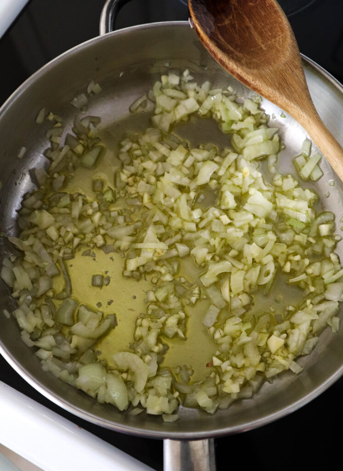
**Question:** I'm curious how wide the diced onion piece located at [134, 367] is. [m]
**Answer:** roughly 0.015 metres

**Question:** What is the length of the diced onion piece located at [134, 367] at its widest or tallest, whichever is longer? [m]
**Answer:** roughly 0.028 metres

